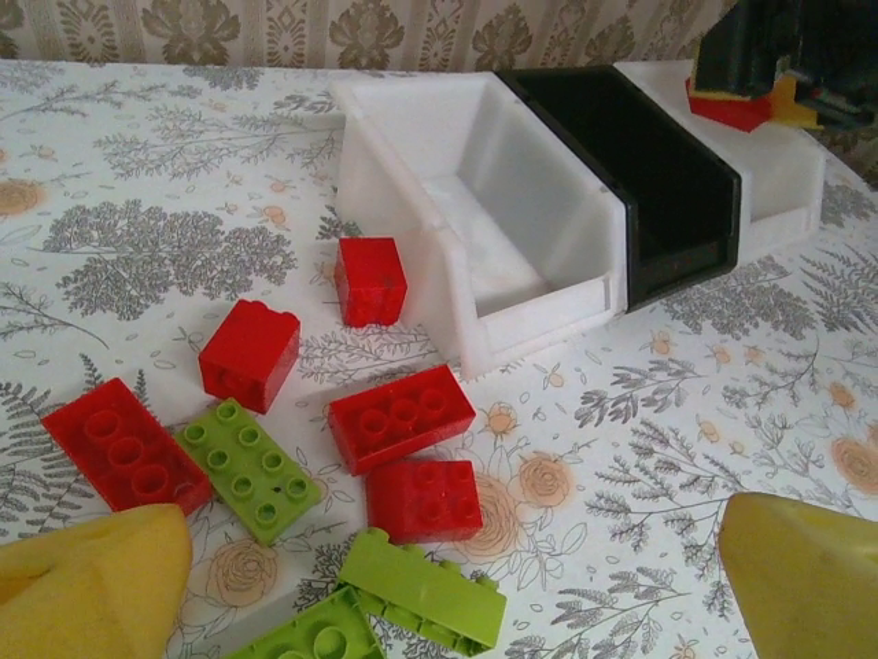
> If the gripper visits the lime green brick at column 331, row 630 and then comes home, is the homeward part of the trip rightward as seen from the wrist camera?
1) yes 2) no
1
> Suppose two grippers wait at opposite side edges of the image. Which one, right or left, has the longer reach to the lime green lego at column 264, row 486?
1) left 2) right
2
